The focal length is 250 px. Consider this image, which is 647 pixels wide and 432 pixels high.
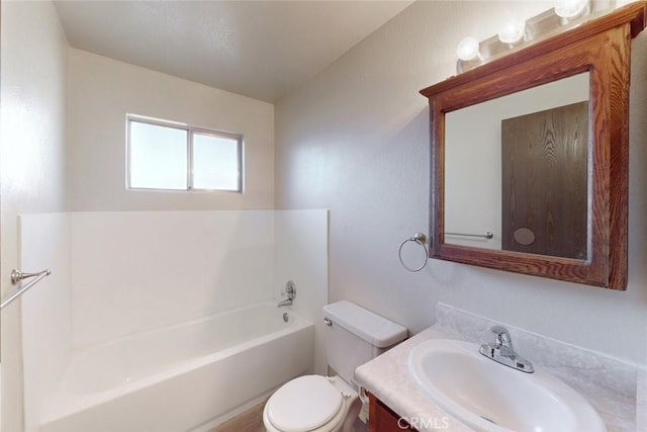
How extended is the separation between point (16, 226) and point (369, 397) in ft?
4.76

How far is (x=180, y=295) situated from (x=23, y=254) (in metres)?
1.34

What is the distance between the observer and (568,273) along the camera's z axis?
0.82 meters

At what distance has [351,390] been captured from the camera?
1453 millimetres

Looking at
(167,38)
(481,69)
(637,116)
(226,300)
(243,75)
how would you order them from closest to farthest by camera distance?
(637,116), (481,69), (167,38), (243,75), (226,300)

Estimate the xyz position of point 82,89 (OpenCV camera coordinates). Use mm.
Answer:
(-1710, -896, 1804)

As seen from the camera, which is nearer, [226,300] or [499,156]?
[499,156]

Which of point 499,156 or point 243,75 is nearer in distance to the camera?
point 499,156

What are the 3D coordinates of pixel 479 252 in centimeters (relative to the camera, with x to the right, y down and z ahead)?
(64, 15, 104)

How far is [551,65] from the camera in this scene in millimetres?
850

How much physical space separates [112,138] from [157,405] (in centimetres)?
185

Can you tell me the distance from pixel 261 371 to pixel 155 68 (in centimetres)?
246

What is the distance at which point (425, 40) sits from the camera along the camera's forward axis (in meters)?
1.31

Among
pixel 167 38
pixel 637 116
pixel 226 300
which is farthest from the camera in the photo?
pixel 226 300

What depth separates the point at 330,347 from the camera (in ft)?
5.39

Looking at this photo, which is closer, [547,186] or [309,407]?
[547,186]

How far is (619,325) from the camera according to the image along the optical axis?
31.9 inches

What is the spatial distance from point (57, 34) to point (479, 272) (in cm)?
259

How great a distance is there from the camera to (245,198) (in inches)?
101

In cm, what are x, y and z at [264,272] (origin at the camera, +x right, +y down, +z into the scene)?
(-63, 60, 269)

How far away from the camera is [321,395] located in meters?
1.35

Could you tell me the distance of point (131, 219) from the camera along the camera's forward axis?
6.61 ft

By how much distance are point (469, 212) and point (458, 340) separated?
0.56 m
